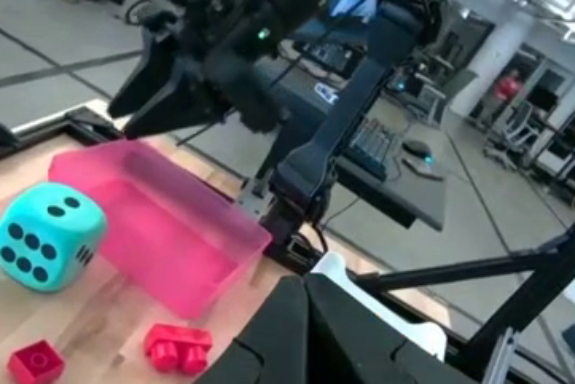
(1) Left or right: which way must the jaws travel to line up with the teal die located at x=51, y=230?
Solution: left
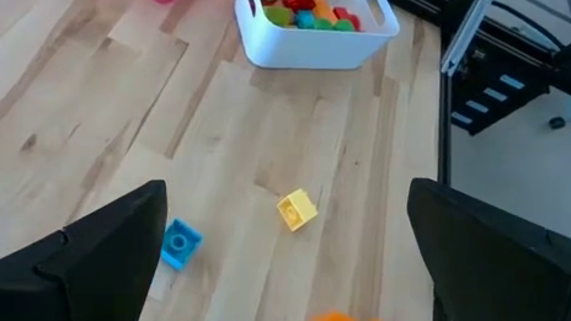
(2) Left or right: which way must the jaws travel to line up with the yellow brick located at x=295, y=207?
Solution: right
